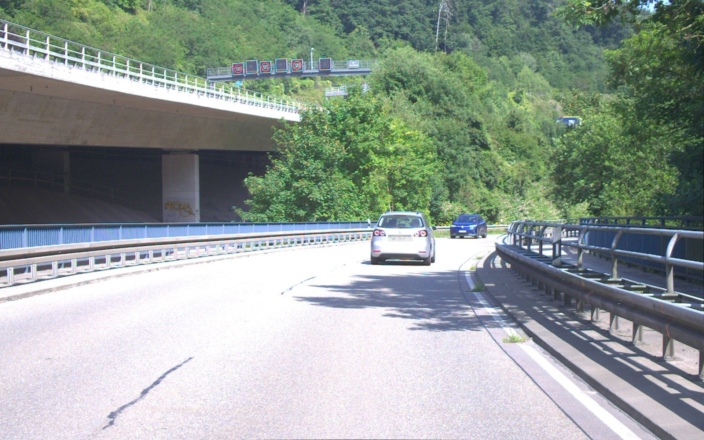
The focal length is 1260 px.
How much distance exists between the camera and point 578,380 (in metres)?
11.6

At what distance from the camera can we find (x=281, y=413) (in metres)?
9.43

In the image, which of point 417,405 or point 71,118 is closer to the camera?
point 417,405

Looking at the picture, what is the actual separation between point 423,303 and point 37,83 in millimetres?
35967

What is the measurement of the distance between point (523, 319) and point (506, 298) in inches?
168

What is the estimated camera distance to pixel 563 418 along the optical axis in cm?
939

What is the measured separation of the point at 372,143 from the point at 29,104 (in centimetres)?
2396

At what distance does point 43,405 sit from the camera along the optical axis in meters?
9.48

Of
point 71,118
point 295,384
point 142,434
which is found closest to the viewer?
point 142,434

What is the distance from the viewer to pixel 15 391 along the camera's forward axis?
33.5 ft

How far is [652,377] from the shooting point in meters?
11.0

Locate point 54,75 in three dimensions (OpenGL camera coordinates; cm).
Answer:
(-1149, 540, -4883)

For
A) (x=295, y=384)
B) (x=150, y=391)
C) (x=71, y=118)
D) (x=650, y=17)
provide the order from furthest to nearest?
(x=71, y=118)
(x=650, y=17)
(x=295, y=384)
(x=150, y=391)

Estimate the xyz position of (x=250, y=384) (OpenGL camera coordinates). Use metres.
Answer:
(-0.86, -1.46, -10.93)

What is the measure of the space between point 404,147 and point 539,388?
218 feet

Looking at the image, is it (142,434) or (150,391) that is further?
(150,391)

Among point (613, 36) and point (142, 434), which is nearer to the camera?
point (142, 434)

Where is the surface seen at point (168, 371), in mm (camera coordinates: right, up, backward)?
(-1659, -1424, -11532)

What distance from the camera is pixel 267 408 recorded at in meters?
9.69

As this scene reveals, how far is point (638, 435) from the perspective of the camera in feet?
28.8

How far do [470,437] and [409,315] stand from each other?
10.1 m

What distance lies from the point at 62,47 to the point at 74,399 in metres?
42.4

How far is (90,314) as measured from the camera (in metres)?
17.6
